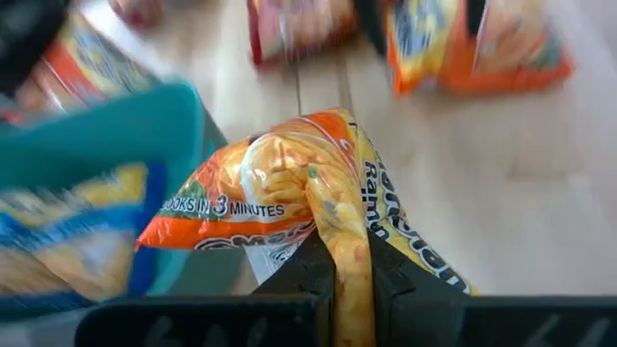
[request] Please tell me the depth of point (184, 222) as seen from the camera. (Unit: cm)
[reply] 10.1 centimeters.
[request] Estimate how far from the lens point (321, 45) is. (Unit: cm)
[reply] 27.9 centimeters.
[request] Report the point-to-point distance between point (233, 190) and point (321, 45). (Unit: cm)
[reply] 22.2 centimeters.
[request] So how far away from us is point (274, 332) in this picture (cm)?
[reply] 3.6 centimeters.
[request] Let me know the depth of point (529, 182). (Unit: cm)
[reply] 19.0 centimeters.
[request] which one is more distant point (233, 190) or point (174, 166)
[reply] Point (174, 166).
